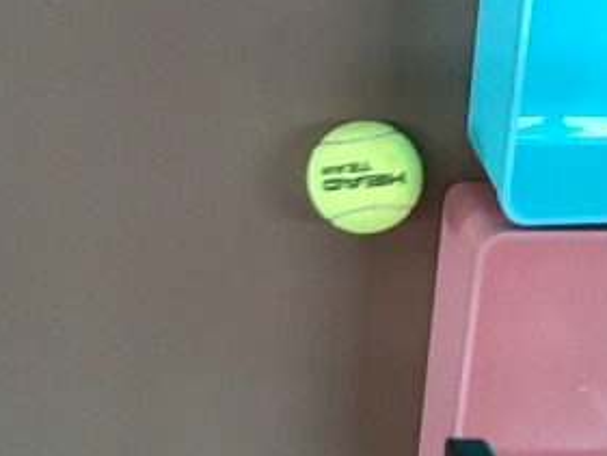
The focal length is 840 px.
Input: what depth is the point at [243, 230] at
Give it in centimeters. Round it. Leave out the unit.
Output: 54
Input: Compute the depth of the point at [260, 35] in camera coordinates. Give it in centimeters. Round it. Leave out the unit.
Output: 49
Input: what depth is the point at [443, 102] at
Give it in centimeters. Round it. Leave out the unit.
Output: 52
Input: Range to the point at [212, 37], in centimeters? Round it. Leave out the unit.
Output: 49
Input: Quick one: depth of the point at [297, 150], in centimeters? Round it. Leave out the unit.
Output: 52
